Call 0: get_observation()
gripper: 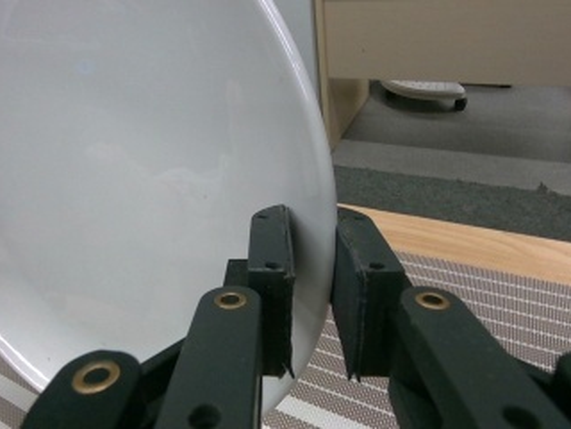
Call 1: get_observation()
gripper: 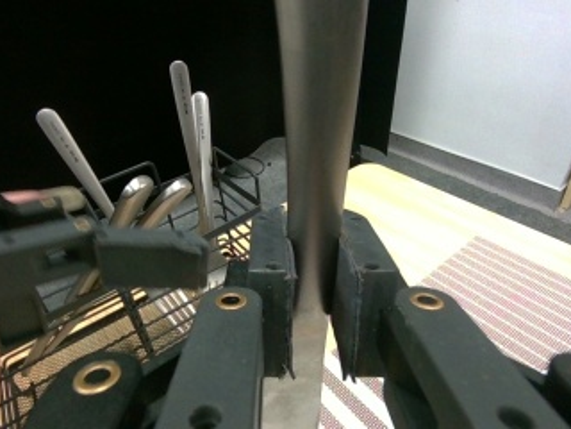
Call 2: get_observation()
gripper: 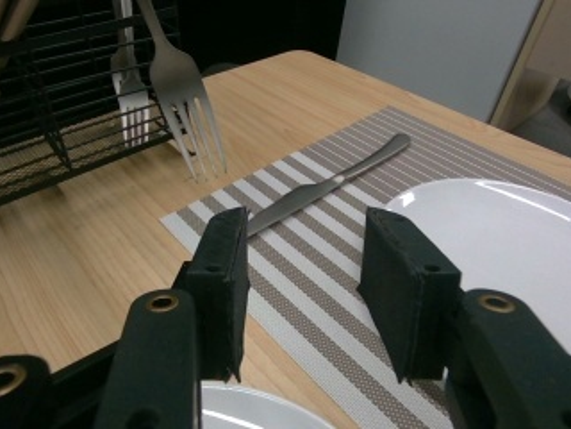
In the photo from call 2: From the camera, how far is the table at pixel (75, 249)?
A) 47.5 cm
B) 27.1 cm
B) 27.1 cm
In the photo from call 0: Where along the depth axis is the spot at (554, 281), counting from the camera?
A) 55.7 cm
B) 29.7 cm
B) 29.7 cm
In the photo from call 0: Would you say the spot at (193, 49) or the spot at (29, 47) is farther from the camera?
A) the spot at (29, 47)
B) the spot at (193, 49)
A) the spot at (29, 47)
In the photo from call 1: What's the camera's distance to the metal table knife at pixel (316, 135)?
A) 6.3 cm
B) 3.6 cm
A) 6.3 cm
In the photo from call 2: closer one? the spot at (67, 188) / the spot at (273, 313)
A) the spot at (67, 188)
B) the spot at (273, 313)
B) the spot at (273, 313)
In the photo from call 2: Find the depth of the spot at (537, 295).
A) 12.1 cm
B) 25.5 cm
B) 25.5 cm
